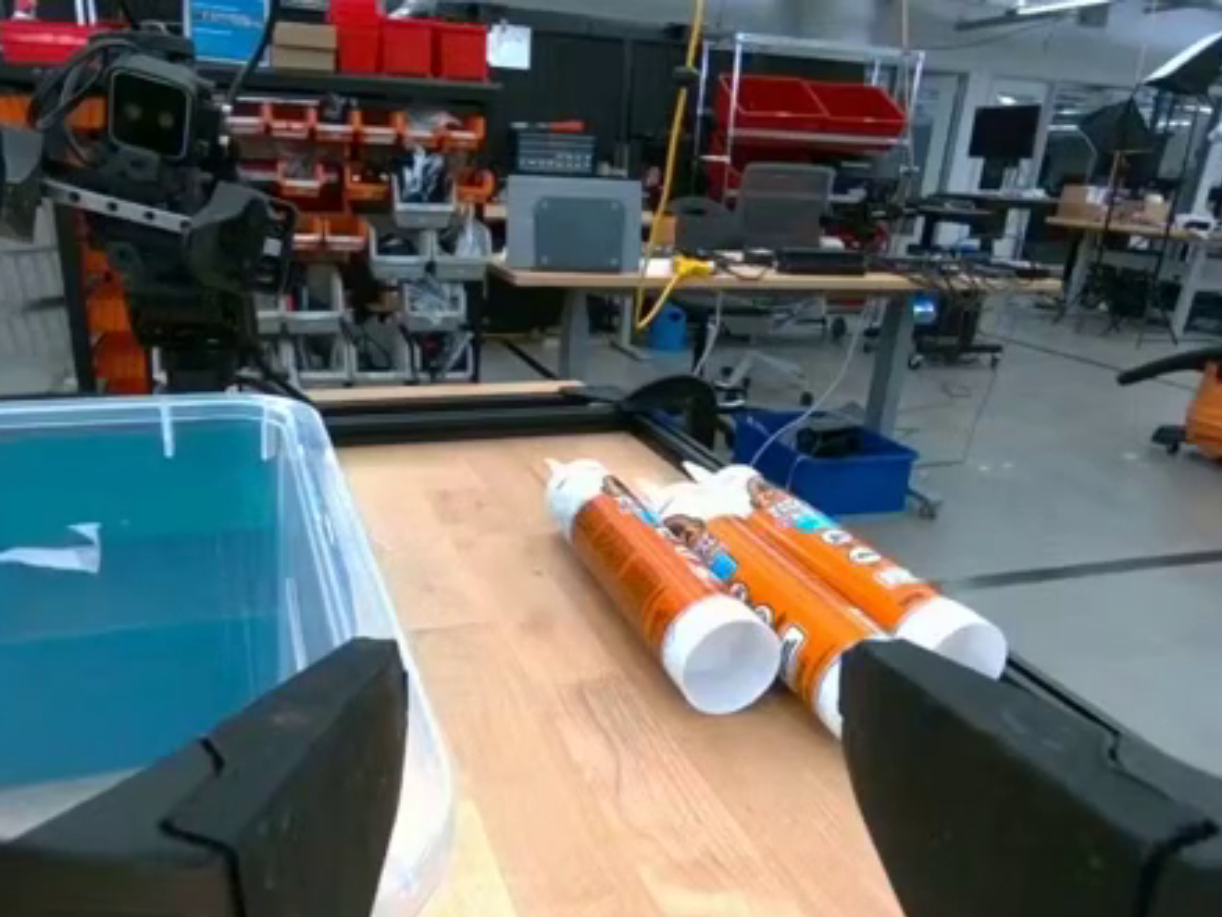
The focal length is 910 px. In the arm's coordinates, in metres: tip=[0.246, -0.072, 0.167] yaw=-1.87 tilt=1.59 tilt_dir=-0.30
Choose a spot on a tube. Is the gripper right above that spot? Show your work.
Tube: pixel (712, 643)
Going straight down, the gripper lands: below the picture
Error right in the picture ≈ 0.075 m
Error up in the picture ≈ 0.260 m
Picture right, in the arm's axes = (cos(yaw), sin(yaw)) = (cos(-1.87), sin(-1.87)) = (-0.295, -0.956)
Picture up, in the arm's axes = (-sin(yaw), cos(yaw)) = (0.956, -0.295)
Move = error right × picture right + error up × picture up = 0.075 × (-0.295, -0.956) + 0.260 × (0.956, -0.295) = (0.226, -0.148) m
New position = tip + move = (0.246, -0.072) + (0.226, -0.148) = (0.472, -0.220) m
Distance to move = √(0.226² + (-0.148)²) = 0.270 m
Lined up (within 0.02 m)? 0.270 ≥ 0.02, so no
